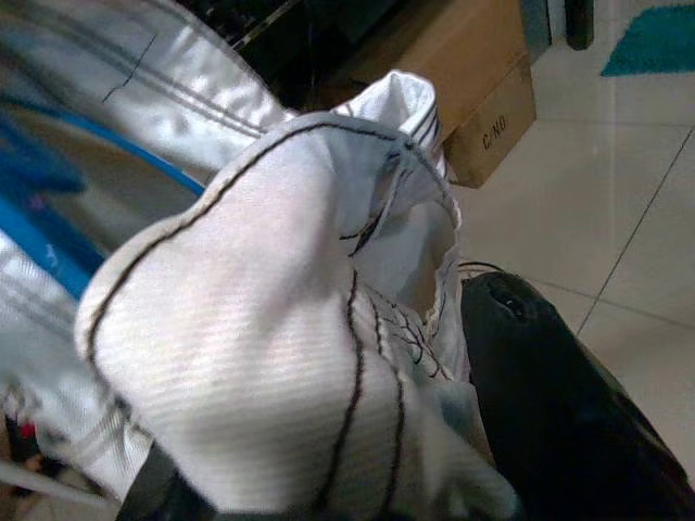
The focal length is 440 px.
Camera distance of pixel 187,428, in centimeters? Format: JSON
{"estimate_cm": 6.2}
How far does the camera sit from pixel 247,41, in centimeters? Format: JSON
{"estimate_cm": 65.6}
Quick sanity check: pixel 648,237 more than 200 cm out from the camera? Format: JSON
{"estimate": false}
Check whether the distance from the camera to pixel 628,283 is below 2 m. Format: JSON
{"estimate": true}
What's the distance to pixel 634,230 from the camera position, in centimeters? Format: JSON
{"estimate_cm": 95.2}
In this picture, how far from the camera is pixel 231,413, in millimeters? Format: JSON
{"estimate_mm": 62}
